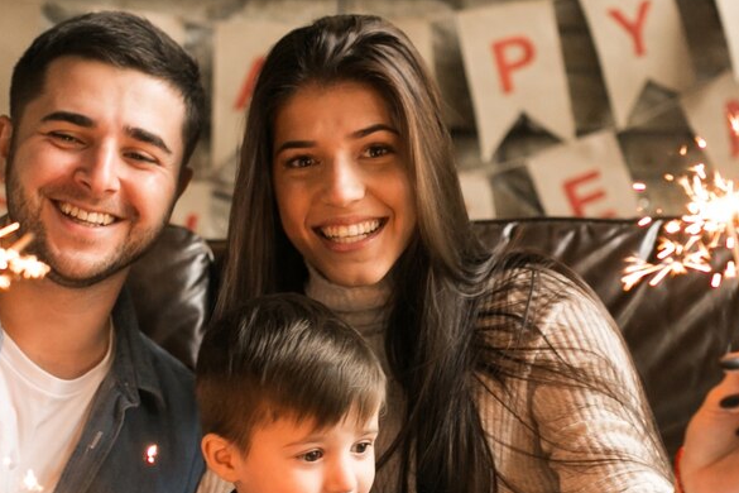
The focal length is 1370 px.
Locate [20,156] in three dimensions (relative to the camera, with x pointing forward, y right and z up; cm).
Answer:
(173, -44, 11)

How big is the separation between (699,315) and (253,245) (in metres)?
0.72

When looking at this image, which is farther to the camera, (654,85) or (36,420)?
(654,85)

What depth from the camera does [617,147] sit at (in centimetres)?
341

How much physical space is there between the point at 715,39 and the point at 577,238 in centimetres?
144

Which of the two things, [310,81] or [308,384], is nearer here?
[308,384]

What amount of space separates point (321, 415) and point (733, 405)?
41 cm

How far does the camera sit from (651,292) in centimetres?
213

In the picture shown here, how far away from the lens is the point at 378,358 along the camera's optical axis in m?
1.77

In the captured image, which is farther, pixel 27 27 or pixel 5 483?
pixel 27 27

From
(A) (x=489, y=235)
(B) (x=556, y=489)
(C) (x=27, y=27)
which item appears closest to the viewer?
(B) (x=556, y=489)

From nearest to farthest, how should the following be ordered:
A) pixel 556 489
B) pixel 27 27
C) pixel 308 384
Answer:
pixel 308 384
pixel 556 489
pixel 27 27

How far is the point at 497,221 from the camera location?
2.23m

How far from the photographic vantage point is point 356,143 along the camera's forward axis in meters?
1.76

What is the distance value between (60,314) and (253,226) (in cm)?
29

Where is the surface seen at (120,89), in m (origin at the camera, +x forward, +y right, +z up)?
(1.73, -0.31, 0.20)

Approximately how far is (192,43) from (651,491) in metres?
2.17

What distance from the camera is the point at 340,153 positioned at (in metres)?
1.74

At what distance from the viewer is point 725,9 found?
3.30m

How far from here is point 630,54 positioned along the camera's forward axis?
335 cm

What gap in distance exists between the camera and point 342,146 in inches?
68.8

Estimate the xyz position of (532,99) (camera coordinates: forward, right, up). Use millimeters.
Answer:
(3347, 390, 350)

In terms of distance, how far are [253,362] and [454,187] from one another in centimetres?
48
